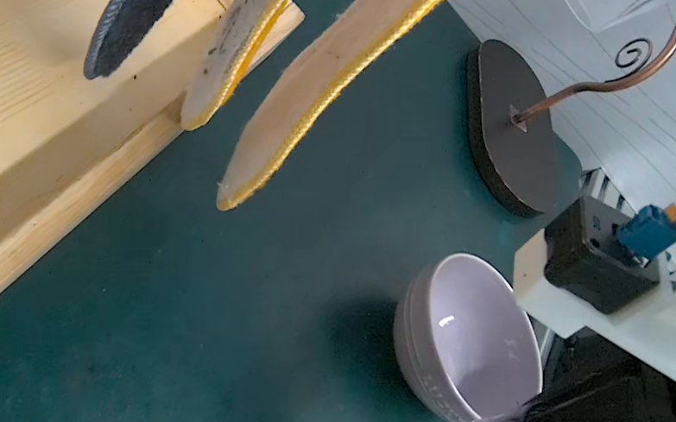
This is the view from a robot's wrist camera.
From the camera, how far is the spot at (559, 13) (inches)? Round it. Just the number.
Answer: 29
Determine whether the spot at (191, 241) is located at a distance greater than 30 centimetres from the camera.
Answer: Yes
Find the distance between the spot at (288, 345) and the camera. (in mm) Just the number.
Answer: 409
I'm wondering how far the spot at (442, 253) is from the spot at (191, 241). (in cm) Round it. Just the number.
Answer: 25
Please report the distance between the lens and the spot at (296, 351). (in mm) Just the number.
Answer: 411
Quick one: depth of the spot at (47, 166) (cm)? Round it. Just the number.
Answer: 33
